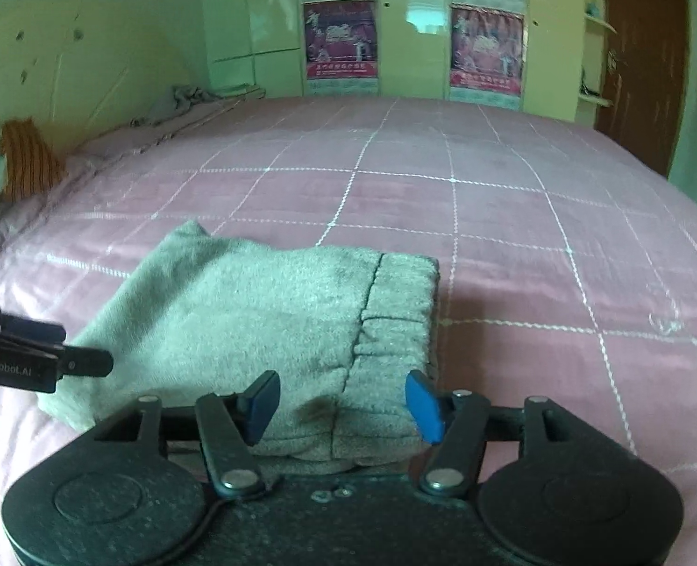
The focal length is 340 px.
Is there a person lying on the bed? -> No, nobody can be seen on the bed.
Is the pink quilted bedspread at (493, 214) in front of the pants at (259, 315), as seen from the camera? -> No.
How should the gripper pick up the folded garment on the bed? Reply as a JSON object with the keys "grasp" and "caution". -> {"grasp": "pinch all the layers together at an edge and lift slowly", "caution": "avoid catching the bed cover underneath or letting the folds come undone"}
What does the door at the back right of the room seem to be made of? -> Brown wood
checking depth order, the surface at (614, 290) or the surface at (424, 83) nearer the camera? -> The surface at (614, 290).
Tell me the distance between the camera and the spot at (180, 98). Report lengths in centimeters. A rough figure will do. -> ~109 cm.
